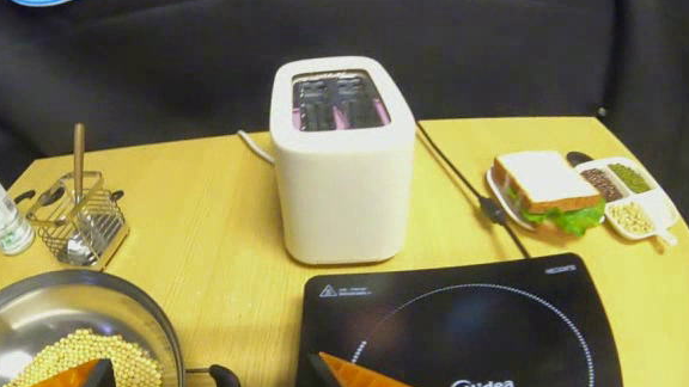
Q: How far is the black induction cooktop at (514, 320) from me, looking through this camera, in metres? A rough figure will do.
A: 0.29m from the camera.
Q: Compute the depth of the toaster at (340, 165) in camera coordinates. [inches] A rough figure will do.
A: Roughly 13in.
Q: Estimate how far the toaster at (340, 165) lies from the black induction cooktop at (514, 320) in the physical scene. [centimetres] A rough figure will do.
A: Around 22cm, point to point.
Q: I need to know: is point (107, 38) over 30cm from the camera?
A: Yes
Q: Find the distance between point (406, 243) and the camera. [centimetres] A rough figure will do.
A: Maybe 44cm.
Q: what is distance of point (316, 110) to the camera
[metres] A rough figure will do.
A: I'd say 0.37m.
